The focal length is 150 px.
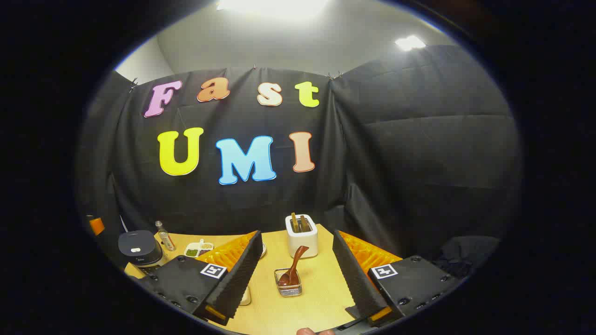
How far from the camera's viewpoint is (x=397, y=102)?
2.293 ft

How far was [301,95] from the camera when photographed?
1.139m

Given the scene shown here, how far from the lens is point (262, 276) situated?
0.443 meters

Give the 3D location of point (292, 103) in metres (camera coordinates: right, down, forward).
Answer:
(-0.045, -0.625, 1.103)

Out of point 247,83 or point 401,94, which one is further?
point 247,83

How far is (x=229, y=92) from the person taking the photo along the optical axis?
0.886 metres

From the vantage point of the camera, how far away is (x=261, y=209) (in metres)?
0.993

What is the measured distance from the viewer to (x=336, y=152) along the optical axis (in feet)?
3.910

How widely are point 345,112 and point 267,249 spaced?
1.266 metres

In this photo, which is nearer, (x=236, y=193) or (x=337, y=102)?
(x=236, y=193)

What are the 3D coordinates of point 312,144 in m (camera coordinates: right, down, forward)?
(0.114, -0.241, 1.159)

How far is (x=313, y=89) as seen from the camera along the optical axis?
1.192 metres

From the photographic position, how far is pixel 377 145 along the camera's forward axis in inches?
36.18

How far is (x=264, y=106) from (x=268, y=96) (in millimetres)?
119

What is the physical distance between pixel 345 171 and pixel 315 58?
1.494 meters

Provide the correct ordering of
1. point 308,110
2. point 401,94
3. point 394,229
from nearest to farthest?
point 401,94, point 394,229, point 308,110

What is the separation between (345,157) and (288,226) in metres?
0.841
